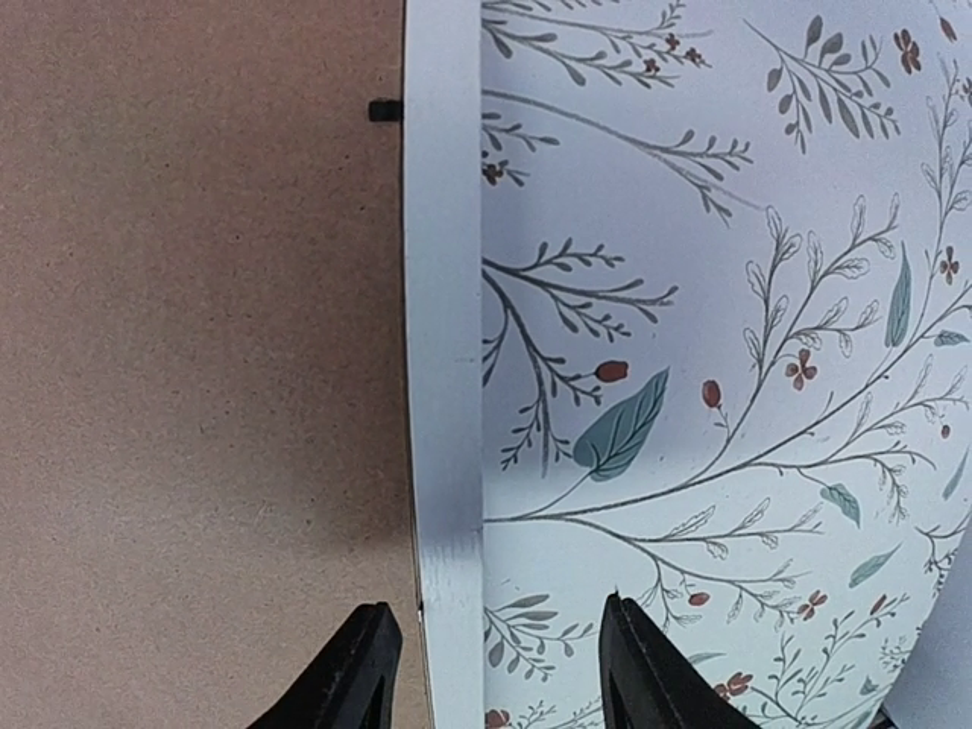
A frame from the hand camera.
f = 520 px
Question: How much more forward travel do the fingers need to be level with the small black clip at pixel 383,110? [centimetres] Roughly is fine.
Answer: about 4 centimetres

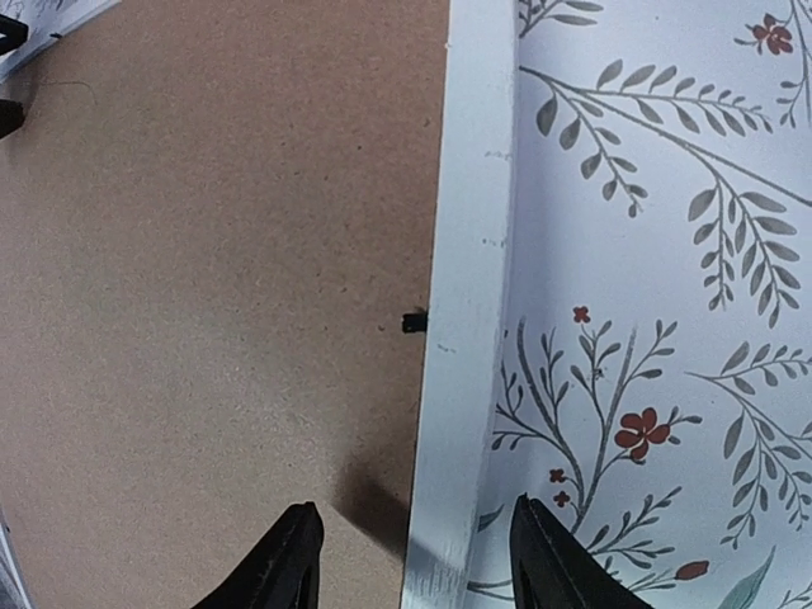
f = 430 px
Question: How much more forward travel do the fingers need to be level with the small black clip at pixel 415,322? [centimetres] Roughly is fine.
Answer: about 2 centimetres

